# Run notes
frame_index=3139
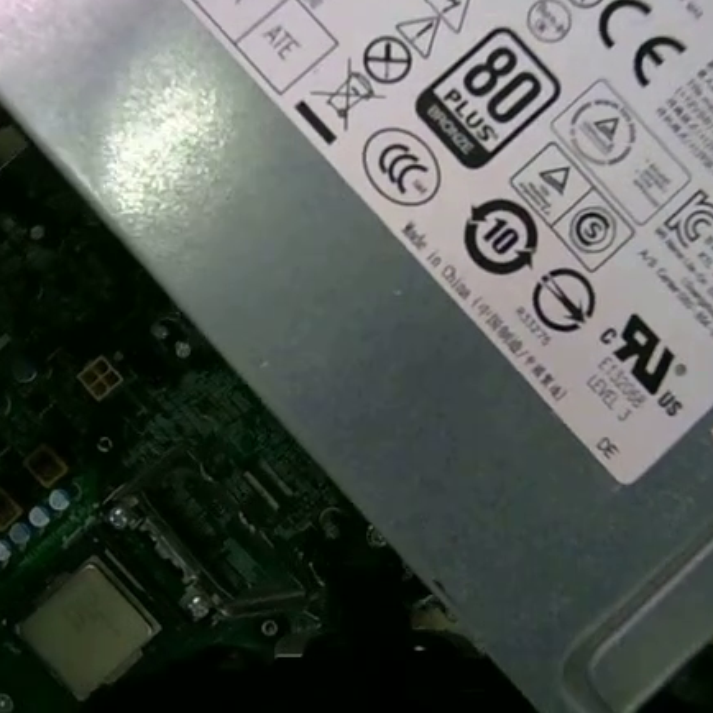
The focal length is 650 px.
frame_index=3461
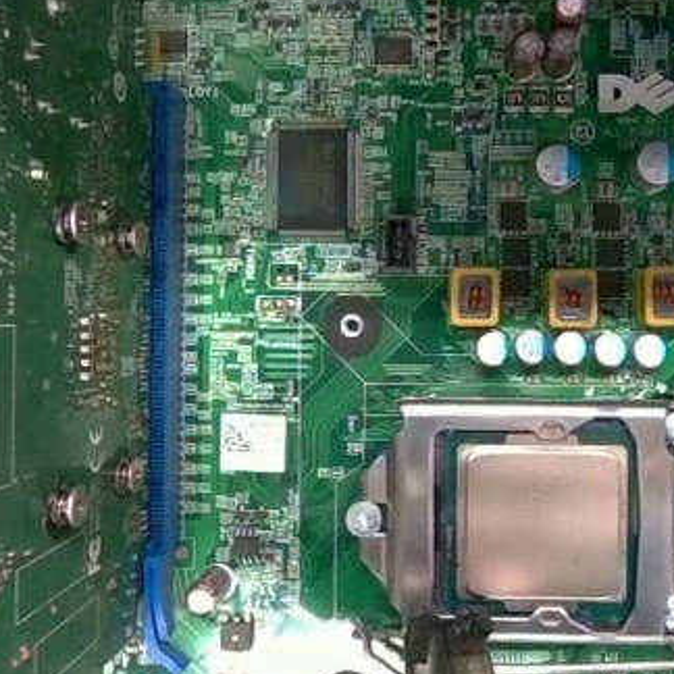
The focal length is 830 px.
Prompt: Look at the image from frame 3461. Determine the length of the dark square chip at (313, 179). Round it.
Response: 2 centimetres.

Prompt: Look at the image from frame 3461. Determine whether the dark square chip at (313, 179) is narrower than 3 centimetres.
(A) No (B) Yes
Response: B

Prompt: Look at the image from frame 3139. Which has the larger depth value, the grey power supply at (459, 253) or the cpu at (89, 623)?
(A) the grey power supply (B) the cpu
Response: B

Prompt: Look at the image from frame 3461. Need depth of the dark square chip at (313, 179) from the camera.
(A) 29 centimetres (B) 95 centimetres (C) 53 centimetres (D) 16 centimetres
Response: D

